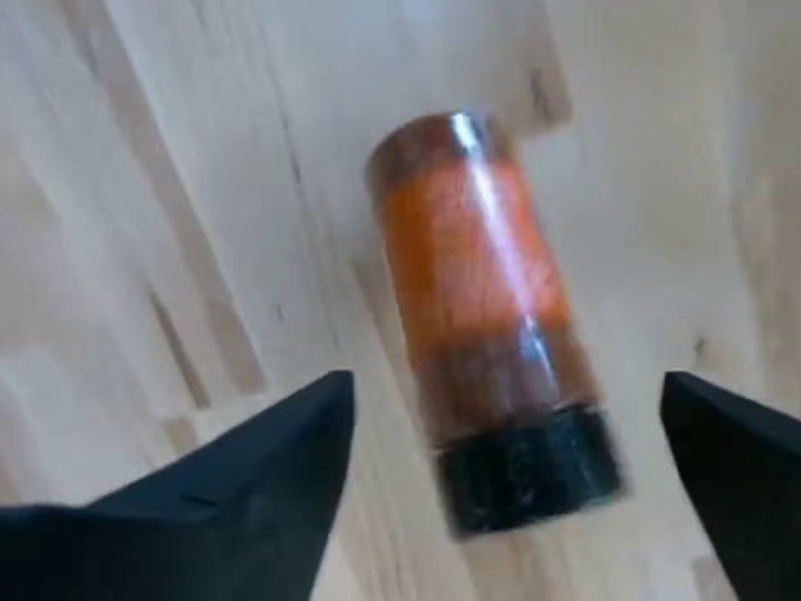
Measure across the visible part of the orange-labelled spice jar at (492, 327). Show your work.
Real span ≈ 10.3 cm
Opposite edges: (439, 115), (540, 520)
Span in the image = √((540 - 439)² + (520 - 115)²) = 417 px
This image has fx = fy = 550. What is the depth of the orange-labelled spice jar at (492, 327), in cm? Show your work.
Depth = focal length · real span / span in the image = 550 · 10.3 / 417 = 13.6 cm
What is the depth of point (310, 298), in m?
0.191
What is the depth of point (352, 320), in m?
0.193
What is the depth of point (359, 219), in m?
0.186
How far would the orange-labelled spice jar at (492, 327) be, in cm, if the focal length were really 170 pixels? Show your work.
Depth = focal length · real span / span in the image = 170 · 10.3 / 417 = 4.2 cm
